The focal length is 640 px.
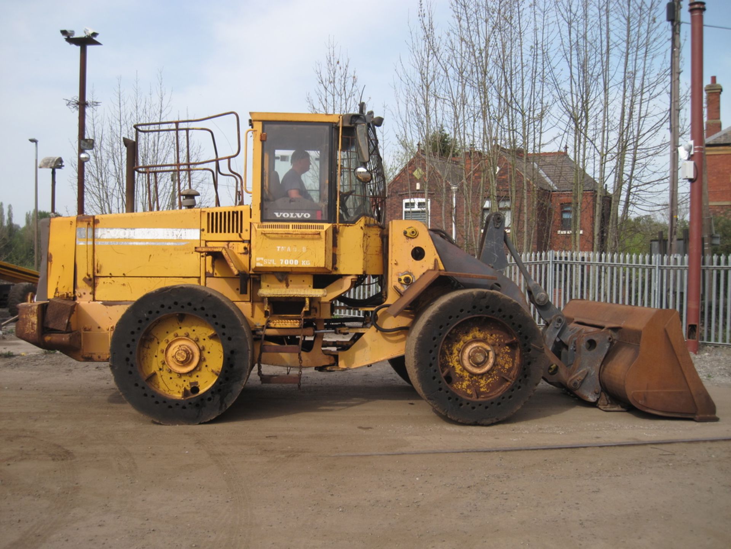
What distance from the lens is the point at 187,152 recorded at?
23.3ft

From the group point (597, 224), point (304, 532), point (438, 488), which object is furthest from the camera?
point (597, 224)

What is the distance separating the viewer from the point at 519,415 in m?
6.89

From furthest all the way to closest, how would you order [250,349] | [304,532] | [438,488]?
[250,349] > [438,488] > [304,532]

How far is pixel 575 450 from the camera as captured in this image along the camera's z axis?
5.61 m

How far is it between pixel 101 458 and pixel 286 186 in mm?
3065

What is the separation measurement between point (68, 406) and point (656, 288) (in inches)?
412

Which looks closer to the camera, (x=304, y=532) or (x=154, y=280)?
(x=304, y=532)

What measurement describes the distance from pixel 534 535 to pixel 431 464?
138 cm

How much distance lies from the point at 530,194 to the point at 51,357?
12714 mm

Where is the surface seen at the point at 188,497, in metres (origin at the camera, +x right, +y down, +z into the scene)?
(-1.25, 1.57, 4.53)

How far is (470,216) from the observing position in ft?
55.3

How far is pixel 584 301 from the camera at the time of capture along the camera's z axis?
8.38m

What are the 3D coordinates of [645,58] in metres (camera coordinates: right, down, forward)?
(6.94, -5.36, 15.88)

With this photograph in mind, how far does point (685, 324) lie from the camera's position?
11930 mm

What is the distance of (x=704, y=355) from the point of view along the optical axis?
36.6 feet

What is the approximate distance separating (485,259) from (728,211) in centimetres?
1789

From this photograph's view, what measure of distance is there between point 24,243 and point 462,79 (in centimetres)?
4695

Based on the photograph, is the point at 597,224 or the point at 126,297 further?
the point at 597,224

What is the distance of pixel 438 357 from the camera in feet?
20.7

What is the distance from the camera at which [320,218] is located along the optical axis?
6.59 meters

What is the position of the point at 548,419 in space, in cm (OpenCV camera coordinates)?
(191, 152, 671)
